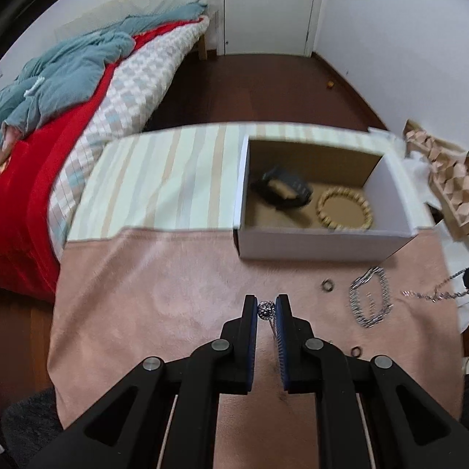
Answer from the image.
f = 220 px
Question: which one is more distant the box at (266, 232) or the pink cloth
[1] the pink cloth
[2] the box
Answer: [1] the pink cloth

Question: which one is more distant the black watch or the striped cover at (168, 179)
[1] the black watch
[2] the striped cover
Answer: [2] the striped cover

Question: How wide is the black watch, so I know how far to open the claw?
[1] 2.2 inches
[2] 1.4 inches
Answer: [1] 2.2 inches

